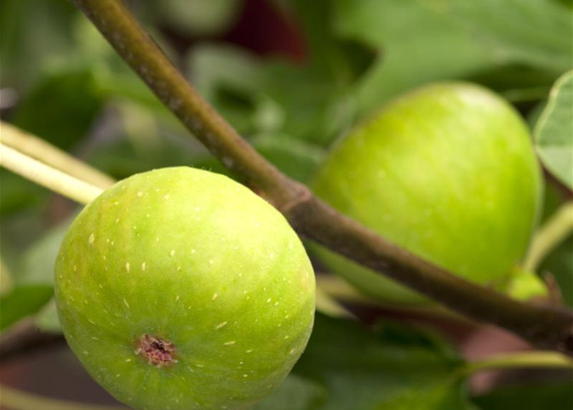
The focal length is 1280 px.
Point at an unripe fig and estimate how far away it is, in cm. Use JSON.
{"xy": [438, 184], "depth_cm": 24.8}
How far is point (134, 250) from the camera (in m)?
0.19
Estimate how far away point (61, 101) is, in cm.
32.9
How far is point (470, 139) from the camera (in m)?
0.25
